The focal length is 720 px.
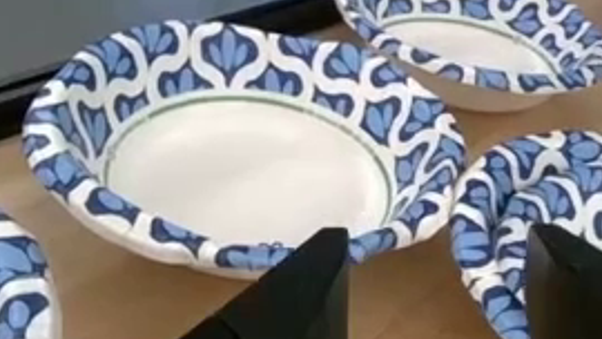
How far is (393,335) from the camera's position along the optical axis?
0.28 metres

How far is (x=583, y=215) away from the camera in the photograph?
320 mm

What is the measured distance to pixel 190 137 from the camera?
14.11 inches

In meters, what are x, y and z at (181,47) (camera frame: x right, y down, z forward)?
(-0.059, -0.062, 0.370)

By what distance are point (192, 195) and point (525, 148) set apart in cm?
14.9

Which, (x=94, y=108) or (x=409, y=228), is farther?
(x=94, y=108)

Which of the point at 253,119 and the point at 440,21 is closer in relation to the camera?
the point at 253,119

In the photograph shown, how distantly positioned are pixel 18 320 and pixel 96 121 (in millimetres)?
138

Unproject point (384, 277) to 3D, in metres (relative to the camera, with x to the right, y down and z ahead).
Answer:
(0.035, 0.045, 0.300)

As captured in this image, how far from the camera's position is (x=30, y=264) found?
22.6 cm

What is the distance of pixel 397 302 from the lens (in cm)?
29.1

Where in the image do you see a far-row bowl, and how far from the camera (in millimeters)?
[244,143], 364 millimeters

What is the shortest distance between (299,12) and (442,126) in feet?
0.60

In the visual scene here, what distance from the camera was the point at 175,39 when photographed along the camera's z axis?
36.8 cm

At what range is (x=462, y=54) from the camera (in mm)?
482

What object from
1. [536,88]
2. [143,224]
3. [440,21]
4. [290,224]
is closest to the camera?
[143,224]

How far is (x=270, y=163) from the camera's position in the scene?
353mm

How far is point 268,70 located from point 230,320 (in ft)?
1.03
